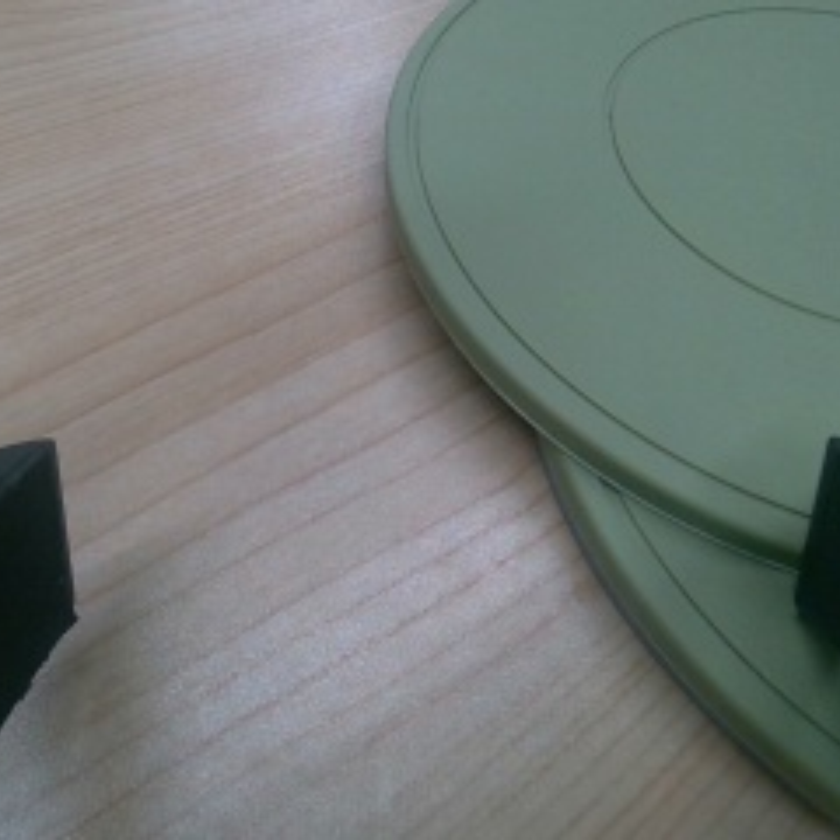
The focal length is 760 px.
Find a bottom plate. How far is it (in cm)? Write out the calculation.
Location: (701, 596)
Endpoints: (708, 707), (800, 625)
Span in the image = √((800 - 708)² + (707 - 625)²) = 123 px
Physical span ≈ 1.5 cm
Depth = focal length · physical span / span in the image = 760 · 1.5 / 123 = 9.3 cm
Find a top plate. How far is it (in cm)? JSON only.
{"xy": [743, 204], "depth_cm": 12.8}
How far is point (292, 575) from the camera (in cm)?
11.1
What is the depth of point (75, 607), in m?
0.11
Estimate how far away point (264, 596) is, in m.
0.11
